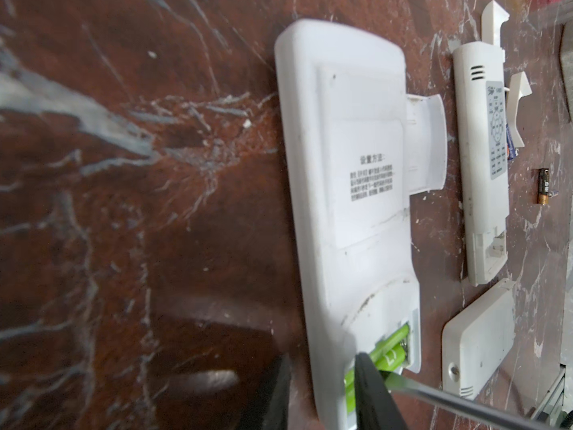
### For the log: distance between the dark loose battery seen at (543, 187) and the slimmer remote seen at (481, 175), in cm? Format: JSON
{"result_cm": 24.0}

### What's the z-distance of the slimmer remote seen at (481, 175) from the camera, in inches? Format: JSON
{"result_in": 6.5}

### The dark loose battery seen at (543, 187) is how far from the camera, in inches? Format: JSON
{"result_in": 11.9}

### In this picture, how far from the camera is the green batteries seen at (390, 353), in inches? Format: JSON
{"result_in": 4.3}

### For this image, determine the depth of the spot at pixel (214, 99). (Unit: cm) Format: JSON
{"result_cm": 8.4}

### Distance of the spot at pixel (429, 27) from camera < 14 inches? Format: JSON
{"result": true}

